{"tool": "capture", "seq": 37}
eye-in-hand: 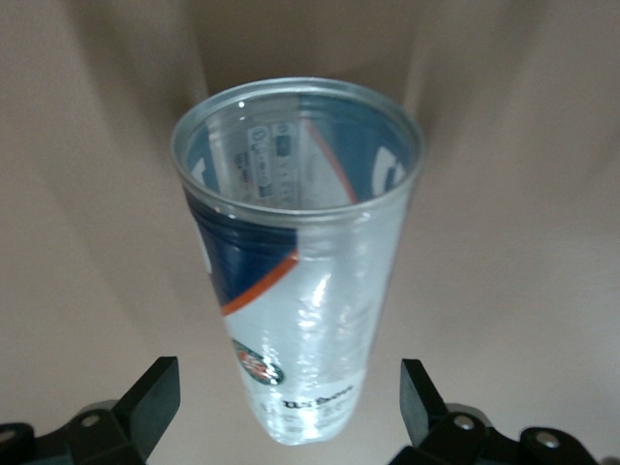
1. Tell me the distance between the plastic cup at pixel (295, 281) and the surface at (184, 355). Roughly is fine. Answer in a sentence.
As the crow flies, the plastic cup at pixel (295, 281) to the surface at (184, 355) is 22 cm.
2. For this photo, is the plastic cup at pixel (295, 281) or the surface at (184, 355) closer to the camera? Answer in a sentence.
When the plastic cup at pixel (295, 281) and the surface at (184, 355) are compared by distance to the camera, the closer is the plastic cup at pixel (295, 281).
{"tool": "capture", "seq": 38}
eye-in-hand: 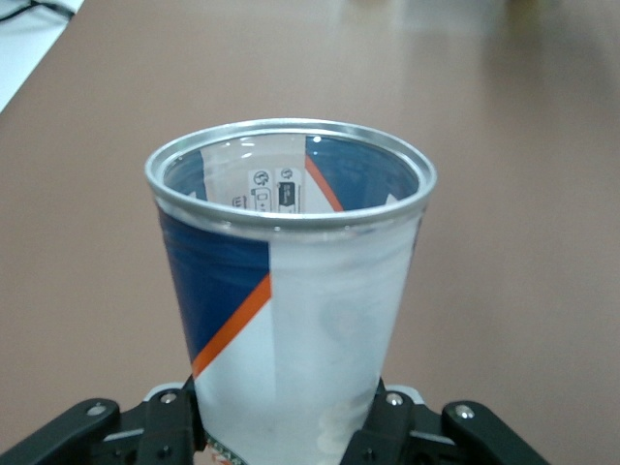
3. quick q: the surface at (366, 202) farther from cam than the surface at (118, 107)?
nope
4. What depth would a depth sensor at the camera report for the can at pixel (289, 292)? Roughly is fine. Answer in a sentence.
In this image, the depth of the can at pixel (289, 292) is roughly 9 cm.
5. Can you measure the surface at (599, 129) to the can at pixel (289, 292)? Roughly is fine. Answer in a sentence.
The can at pixel (289, 292) lies at a distance from the surface at (599, 129) of about 41 cm.
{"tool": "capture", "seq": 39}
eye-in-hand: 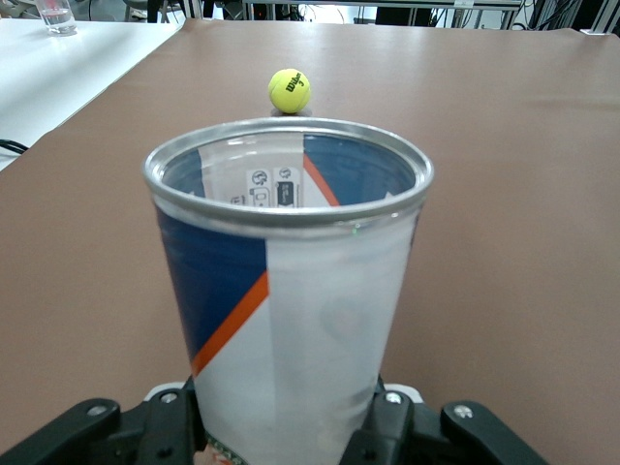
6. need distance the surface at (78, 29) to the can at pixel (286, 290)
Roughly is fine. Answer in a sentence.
The Euclidean distance from the surface at (78, 29) to the can at pixel (286, 290) measures 133 cm.
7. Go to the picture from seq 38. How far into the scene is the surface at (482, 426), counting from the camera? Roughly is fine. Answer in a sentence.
From where the picture was taken, the surface at (482, 426) is about 10 cm away.
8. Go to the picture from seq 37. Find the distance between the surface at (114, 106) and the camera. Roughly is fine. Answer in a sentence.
The camera's distance to the surface at (114, 106) comes out to 14 cm.
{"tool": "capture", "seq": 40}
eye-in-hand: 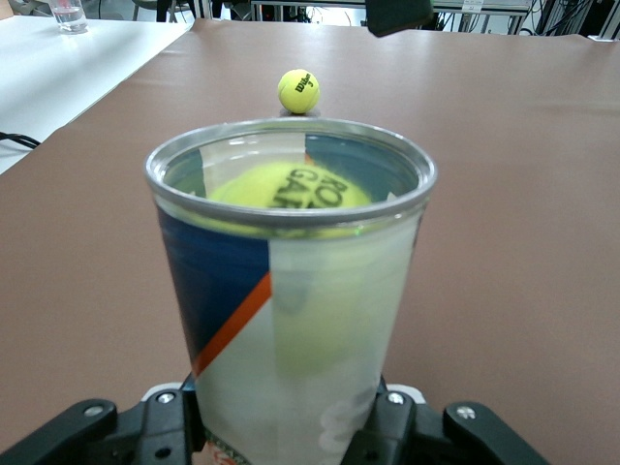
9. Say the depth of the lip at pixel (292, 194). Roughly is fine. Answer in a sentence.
Seen from the camera, the lip at pixel (292, 194) lies at a depth of 14 cm.
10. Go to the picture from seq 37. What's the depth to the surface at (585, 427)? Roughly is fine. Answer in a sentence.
The estimated depth of the surface at (585, 427) from the camera is 45 cm.
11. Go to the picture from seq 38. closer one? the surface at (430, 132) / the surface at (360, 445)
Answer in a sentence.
Between the surface at (430, 132) and the surface at (360, 445), the one more in the foreground is the surface at (360, 445).
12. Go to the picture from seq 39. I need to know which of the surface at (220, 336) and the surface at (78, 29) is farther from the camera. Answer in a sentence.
Ranking the surface at (220, 336) and the surface at (78, 29) by depth, the farther comes out as the surface at (78, 29).
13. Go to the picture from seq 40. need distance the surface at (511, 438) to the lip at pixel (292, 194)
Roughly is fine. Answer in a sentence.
The surface at (511, 438) and the lip at pixel (292, 194) sit about 10 cm from each other.
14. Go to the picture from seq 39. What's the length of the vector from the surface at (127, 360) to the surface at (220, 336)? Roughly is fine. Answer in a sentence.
Measured in 3D, the distance from the surface at (127, 360) to the surface at (220, 336) is 23 cm.
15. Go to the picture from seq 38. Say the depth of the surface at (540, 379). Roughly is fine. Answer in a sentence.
In camera coordinates, the surface at (540, 379) has a depth of 25 cm.
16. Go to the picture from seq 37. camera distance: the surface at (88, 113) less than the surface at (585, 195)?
yep
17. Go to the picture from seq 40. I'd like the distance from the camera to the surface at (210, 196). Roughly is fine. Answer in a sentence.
In camera coordinates, the surface at (210, 196) has a depth of 12 cm.
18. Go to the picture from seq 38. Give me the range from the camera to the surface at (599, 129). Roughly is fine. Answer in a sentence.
The distance from the camera to the surface at (599, 129) is 36 cm.
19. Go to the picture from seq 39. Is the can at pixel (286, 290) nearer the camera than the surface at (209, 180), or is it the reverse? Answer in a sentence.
Of the can at pixel (286, 290) and the surface at (209, 180), the shallower in depth is the can at pixel (286, 290).
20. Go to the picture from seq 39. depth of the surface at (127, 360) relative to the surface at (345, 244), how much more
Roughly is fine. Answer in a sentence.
Taking the surface at (345, 244) as the reference, the surface at (127, 360) is farther away by 20 cm.
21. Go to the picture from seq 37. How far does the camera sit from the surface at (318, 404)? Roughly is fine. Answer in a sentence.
The scene depth at the surface at (318, 404) is 18 cm.
